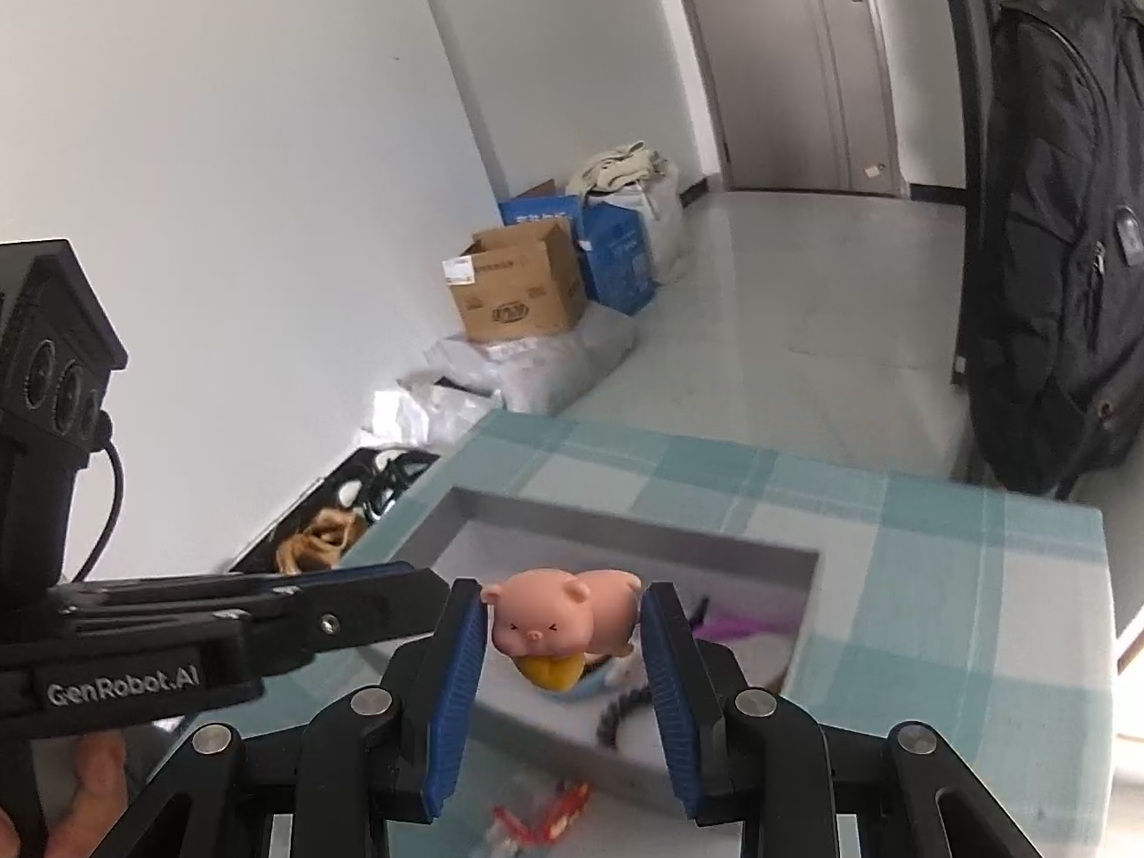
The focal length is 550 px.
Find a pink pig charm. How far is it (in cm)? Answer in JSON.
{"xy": [544, 613], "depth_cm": 10.9}
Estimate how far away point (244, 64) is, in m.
0.713
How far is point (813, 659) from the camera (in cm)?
21.3
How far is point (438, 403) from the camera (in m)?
1.159
